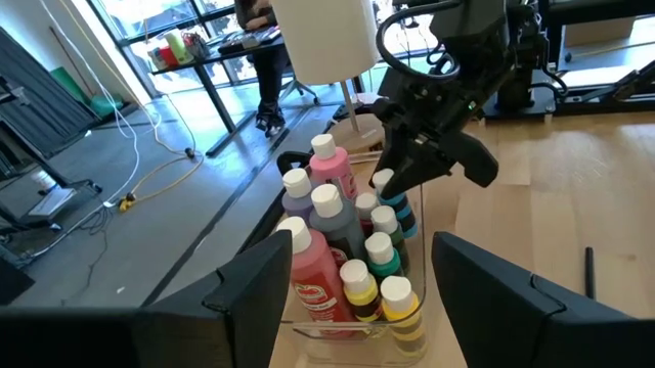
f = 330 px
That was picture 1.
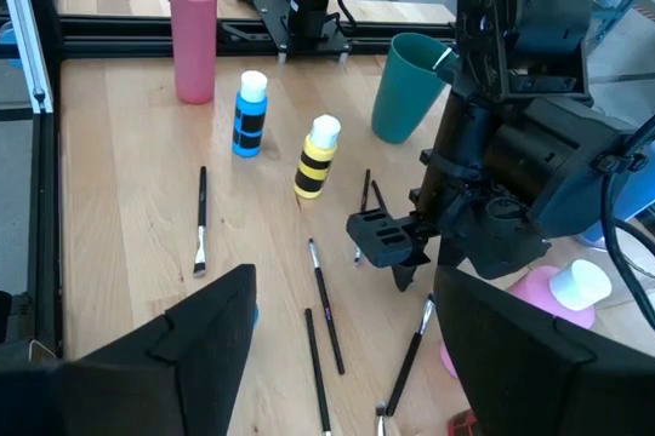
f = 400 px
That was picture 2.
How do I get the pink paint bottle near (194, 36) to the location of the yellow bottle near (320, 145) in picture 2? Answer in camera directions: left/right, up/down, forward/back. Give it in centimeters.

Right 14.0 cm, down 13.1 cm, back 4.8 cm.

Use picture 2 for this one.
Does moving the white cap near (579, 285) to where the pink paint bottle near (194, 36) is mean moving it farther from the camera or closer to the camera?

Farther.

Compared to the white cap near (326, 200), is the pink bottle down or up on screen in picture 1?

Down.

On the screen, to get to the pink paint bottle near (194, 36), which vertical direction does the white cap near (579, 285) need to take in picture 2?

Up.

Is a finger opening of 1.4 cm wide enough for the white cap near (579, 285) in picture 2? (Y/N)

N.

